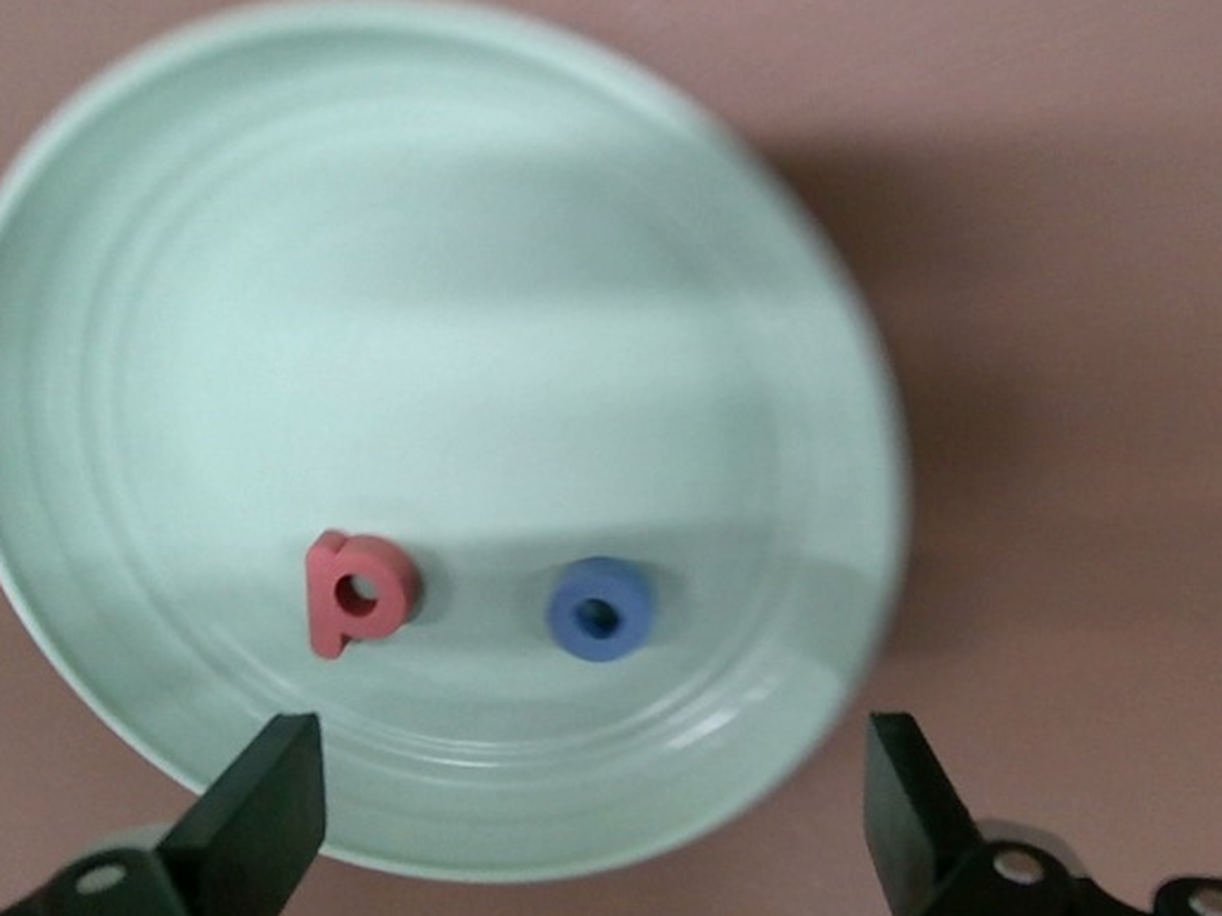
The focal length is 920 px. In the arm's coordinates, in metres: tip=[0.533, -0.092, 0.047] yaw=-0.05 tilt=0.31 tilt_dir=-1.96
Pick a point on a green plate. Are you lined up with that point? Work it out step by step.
Green plate: at (176, 233)
Where the gripper would land: (630, 584)
Gap right in the picture ≈ -0.093 m
Gap up in the picture ≈ 0.079 m
Picture right, in the arm's axes = (cos(yaw), sin(yaw)) = (cos(-0.05), sin(-0.05)) = (0.999, -0.050)
Picture up, in the arm's axes = (-sin(yaw), cos(yaw)) = (0.050, 0.999)
Move = gap right × picture right + gap up × picture up = -0.093 × (0.999, -0.050) + 0.079 × (0.050, 0.999) = (-0.089, 0.084) m
New position = tip + move = (0.533, -0.092) + (-0.089, 0.084) = (0.444, -0.008) m
Distance to move = √((-0.089)² + 0.084²) = 0.122 m
Lined up (within 0.02 m)? 0.122 ≥ 0.02, so no
